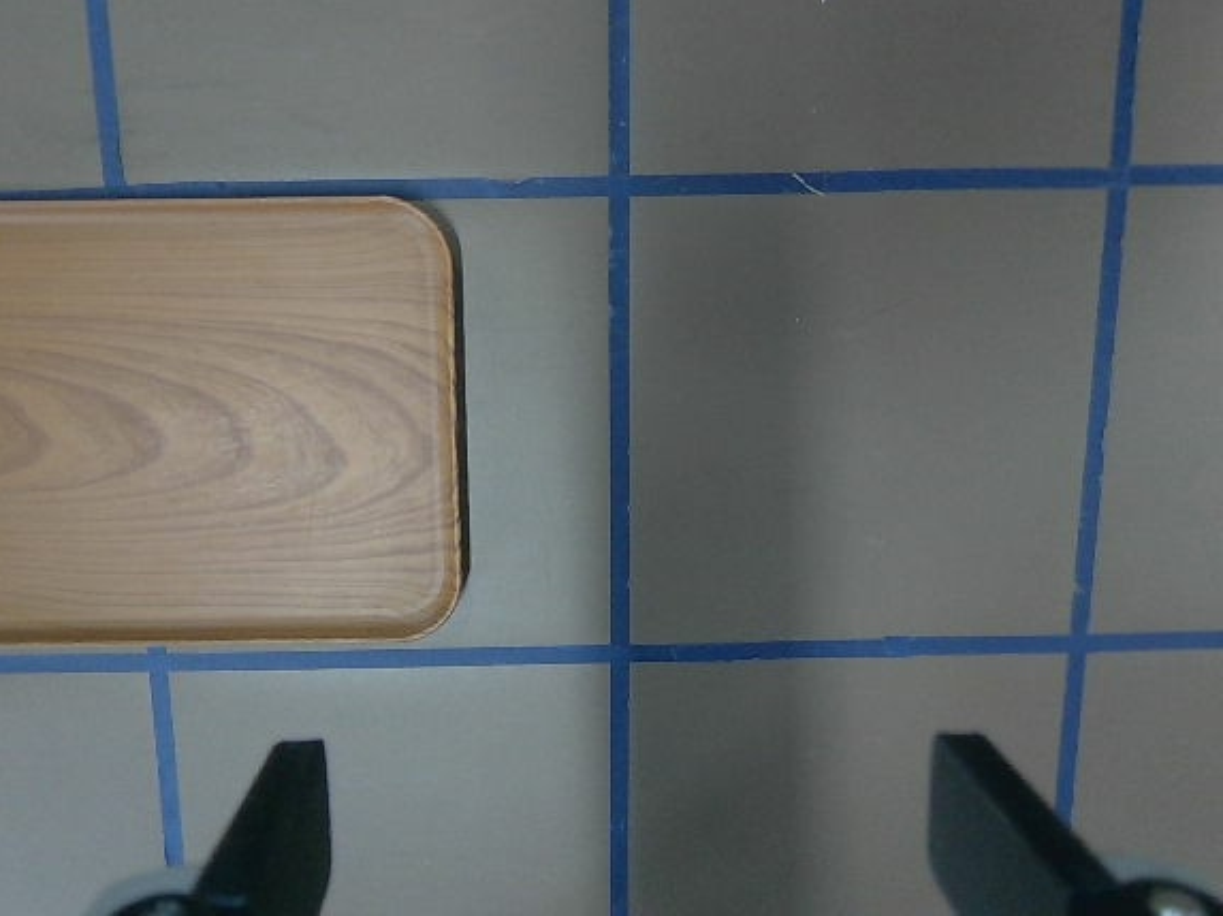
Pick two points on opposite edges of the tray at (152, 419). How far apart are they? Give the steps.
True size: about 22.4 cm
Edge pixels: (156, 202), (159, 640)
Size in pixels = sqrt((159 - 156)^2 + (640 - 202)^2) = 438 px
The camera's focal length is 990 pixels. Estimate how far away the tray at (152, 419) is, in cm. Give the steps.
Depth = focal length * true size / size in pixels = 990 * 22.4 / 438 = 50.6 cm
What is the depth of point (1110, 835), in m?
0.54
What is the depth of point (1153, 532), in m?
0.51
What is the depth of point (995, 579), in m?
0.52
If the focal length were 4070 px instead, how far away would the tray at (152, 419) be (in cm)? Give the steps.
Depth = focal length * true size / size in pixels = 4070 * 22.4 / 438 = 208.1 cm
